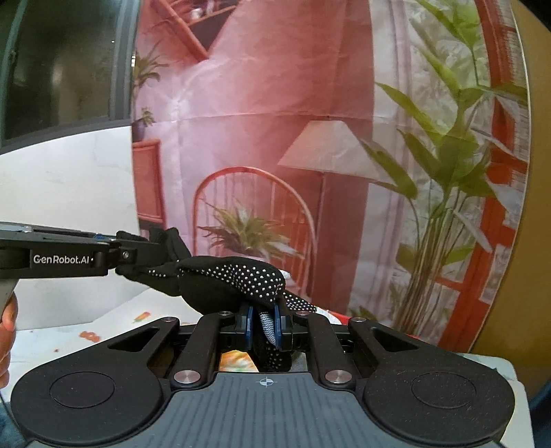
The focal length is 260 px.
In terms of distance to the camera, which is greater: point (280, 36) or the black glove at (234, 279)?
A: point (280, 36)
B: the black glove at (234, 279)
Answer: A: point (280, 36)
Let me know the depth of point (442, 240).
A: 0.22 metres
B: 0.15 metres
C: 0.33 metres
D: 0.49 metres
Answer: D: 0.49 metres
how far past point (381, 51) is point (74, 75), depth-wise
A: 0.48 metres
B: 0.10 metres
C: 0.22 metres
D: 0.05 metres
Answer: A: 0.48 metres
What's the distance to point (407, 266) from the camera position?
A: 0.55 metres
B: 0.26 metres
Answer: A: 0.55 metres
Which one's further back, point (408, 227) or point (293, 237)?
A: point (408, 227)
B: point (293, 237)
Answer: B: point (293, 237)
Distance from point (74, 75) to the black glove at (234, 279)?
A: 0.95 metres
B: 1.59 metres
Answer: B: 1.59 metres
